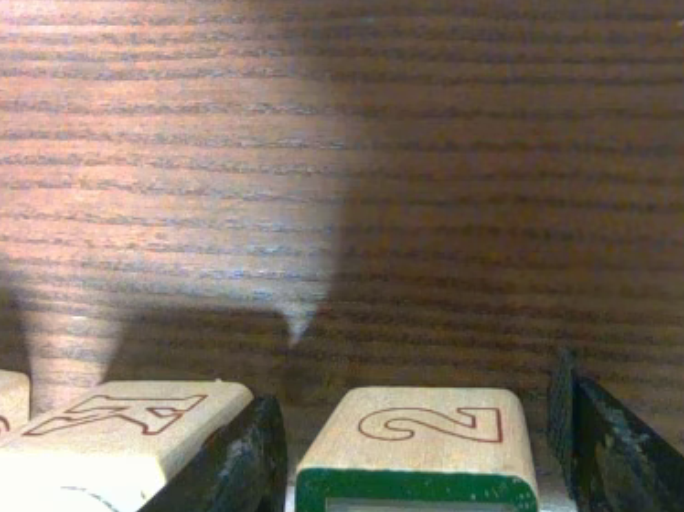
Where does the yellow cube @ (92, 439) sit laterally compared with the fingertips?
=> 43 mm left
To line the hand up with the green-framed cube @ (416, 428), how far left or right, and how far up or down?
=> 1 mm right and 12 mm up
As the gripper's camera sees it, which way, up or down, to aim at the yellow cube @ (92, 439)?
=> up
